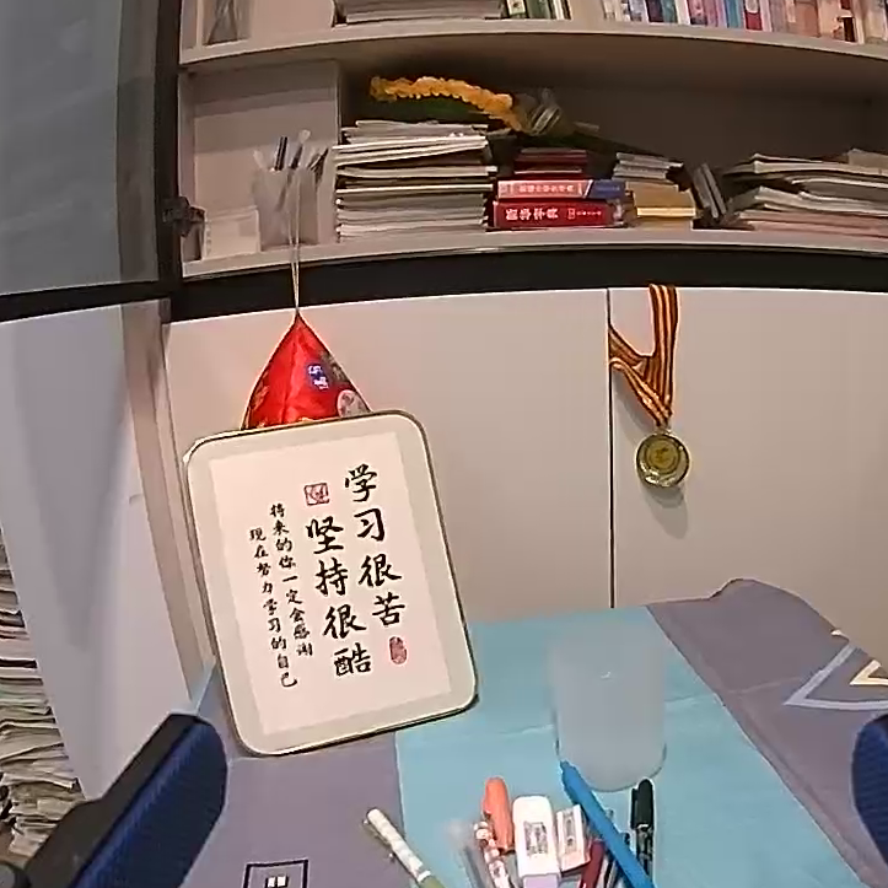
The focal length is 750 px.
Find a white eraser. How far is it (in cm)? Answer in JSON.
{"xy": [533, 821], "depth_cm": 42.6}
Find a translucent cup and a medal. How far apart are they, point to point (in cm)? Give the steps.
Translucent cup: pixel (608, 671), depth ≈ 45.2 cm
Medal: pixel (650, 371), depth ≈ 84.1 cm
Difference across the image ≈ 26.6 cm
Depth difference = 84.1 − 45.2 = 38.9 cm
Total distance = √(difference across the image² + depth difference²) = √(26.6² + 38.9²) = 47.1 cm
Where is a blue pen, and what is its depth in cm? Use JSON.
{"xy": [636, 876], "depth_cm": 37.5}
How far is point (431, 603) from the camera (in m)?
0.577
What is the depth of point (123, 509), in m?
0.770
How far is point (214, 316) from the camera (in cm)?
80.0
